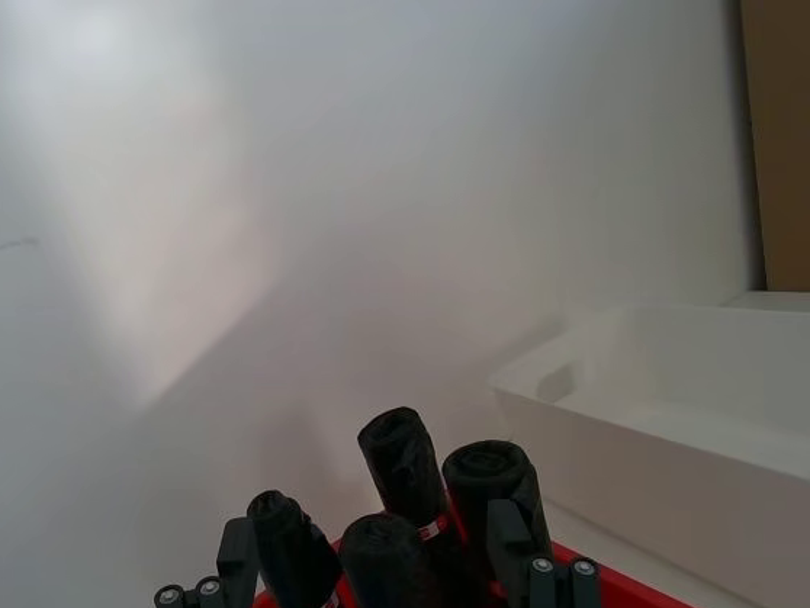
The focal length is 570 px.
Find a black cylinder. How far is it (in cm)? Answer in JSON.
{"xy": [382, 552], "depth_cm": 25.2}
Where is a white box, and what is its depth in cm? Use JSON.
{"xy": [659, 420], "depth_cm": 55.4}
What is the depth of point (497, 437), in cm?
61.5
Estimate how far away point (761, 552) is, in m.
0.327
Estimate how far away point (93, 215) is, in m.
0.424
